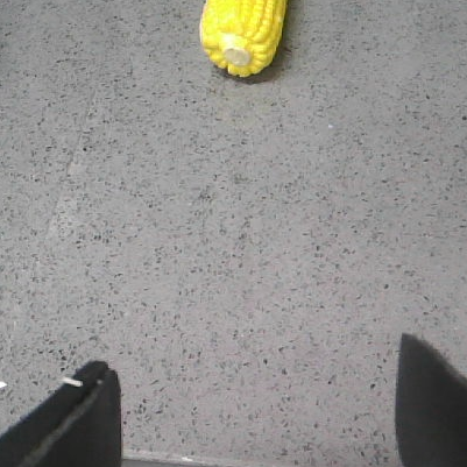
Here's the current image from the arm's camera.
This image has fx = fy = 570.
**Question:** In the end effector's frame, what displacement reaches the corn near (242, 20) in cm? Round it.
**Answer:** left: 1 cm, then up: 7 cm, then forward: 28 cm

